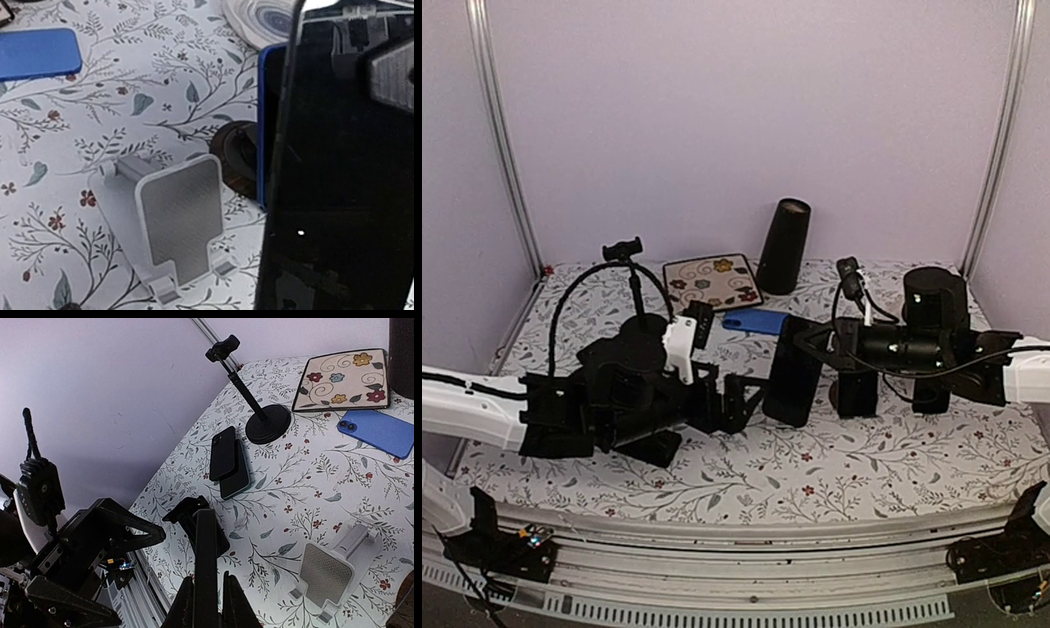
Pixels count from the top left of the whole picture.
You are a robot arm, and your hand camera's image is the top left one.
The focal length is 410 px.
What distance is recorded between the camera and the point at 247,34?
49.6 cm

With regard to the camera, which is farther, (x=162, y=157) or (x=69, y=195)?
(x=162, y=157)

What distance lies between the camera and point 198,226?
0.280m

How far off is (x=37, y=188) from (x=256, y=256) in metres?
0.191

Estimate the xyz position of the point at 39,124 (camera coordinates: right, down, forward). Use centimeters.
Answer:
(-15.5, -2.6, 35.3)

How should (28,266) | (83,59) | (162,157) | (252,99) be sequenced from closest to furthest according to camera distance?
(28,266)
(162,157)
(83,59)
(252,99)

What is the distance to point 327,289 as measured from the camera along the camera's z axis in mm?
152

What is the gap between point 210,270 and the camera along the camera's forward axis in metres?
0.301

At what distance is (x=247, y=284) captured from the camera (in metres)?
0.321

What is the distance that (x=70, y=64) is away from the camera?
0.400 m

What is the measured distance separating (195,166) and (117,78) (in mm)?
196

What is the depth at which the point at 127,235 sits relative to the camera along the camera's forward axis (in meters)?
0.309

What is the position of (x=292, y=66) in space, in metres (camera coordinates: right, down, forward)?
(0.028, -0.029, 0.129)

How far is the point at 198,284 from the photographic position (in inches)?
12.20

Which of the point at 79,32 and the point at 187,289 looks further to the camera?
the point at 79,32

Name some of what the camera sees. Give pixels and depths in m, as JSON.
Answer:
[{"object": "black phone", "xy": [351, 203], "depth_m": 0.143}, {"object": "grey phone stand", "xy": [178, 224], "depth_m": 0.268}]

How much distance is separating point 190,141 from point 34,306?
0.690ft

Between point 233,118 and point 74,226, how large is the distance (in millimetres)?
205
